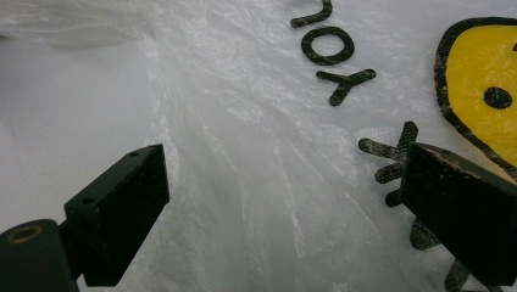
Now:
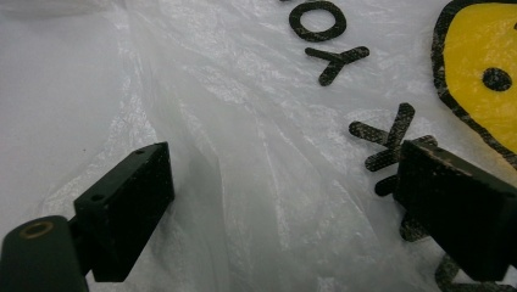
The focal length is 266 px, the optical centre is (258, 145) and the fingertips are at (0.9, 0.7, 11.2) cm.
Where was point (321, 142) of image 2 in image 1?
[332, 157]
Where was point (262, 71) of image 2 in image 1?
[277, 93]
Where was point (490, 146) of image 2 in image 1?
[492, 161]
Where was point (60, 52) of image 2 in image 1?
[96, 78]
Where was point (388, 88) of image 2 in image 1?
[394, 107]
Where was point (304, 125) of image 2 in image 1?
[316, 143]
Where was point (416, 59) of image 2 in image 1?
[420, 79]
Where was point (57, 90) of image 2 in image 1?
[95, 112]
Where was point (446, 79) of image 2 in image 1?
[449, 98]
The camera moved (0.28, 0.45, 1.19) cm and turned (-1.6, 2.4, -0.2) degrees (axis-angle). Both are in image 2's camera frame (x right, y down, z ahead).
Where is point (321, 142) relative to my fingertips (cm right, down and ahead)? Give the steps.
Same point in image 1: (332, 157)
Lens distortion: small
Without the rotation = (332, 157) rotated by (1.6, -2.4, 0.2) degrees = (320, 150)
Shift in y = 150 - 142 = 8 px, too small to triangulate
Estimated depth ≈ 12.1 cm
Right of the camera = (x - centre x) × depth / focal length = (321 - 258) × 12.1 / 266 = 2.9 cm
Down from the camera = (y - centre y) × depth / focal length = (142 - 145) × 12.1 / 266 = -0.1 cm
From the fingertips = (right, down, depth) - fingertips = (2.9, -0.1, 12.1) - (0.9, 0.7, 11.2) = (2.0, -0.8, 0.9) cm
Is that point where the fingertips would close? maybe
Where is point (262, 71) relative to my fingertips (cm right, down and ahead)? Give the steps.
Same point in image 1: (277, 93)
Lens distortion: small, but the parallax is too slight for a reliable depth
Estimated depth ≈ 13.5 cm
Right of the camera = (x - centre x) × depth / focal length = (262 - 258) × 13.5 / 266 = 0.2 cm
Down from the camera = (y - centre y) × depth / focal length = (71 - 145) × 13.5 / 266 = -3.8 cm
From the fingertips = (right, down, depth) - fingertips = (0.2, -3.8, 13.5) - (0.9, 0.7, 11.2) = (-0.7, -4.5, 2.3) cm
Is that point where the fingertips would close? no
